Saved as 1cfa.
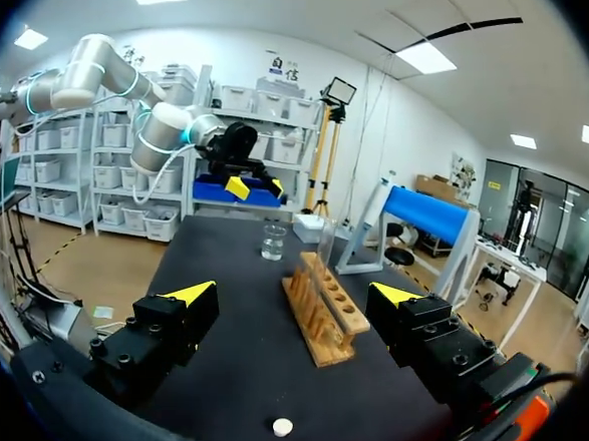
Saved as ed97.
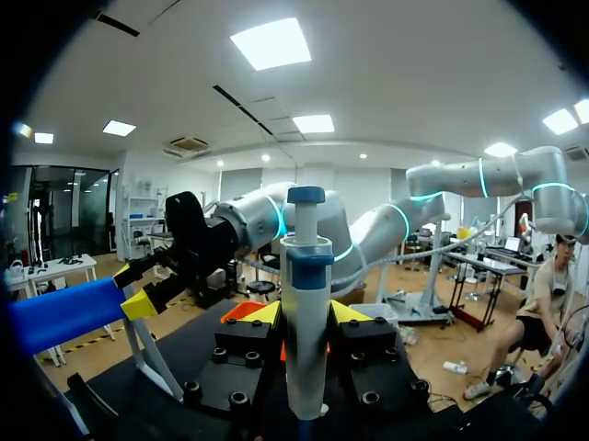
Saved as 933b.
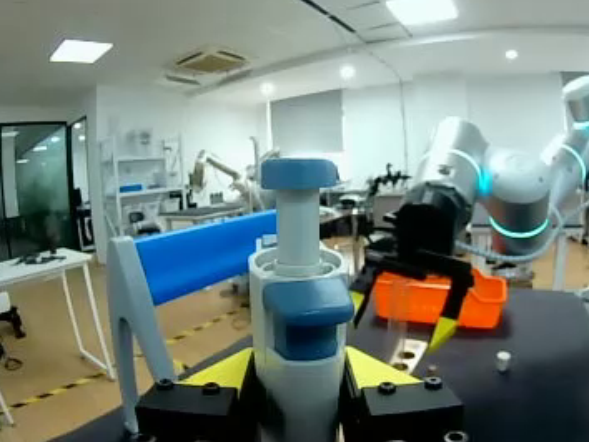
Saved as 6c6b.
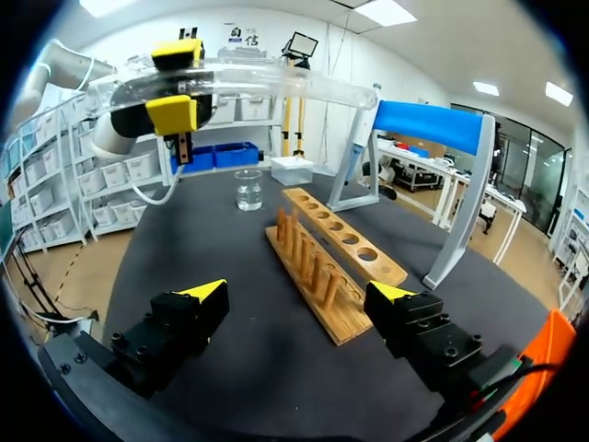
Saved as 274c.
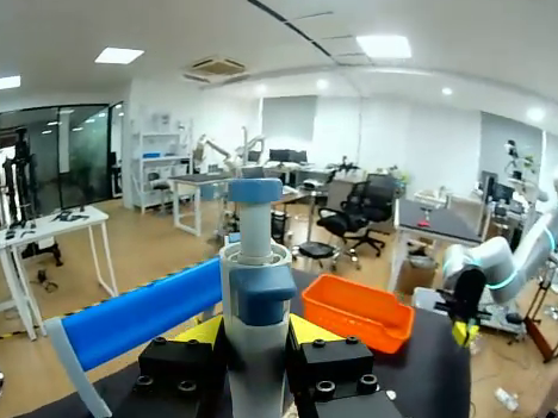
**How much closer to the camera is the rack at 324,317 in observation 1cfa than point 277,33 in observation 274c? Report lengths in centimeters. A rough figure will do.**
222

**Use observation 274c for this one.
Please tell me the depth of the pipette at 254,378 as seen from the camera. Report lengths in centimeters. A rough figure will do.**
8

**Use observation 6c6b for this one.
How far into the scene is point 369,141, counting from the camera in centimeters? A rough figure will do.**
42

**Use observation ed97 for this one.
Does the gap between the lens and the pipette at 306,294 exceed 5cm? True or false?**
true

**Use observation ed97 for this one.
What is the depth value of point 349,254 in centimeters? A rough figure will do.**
30

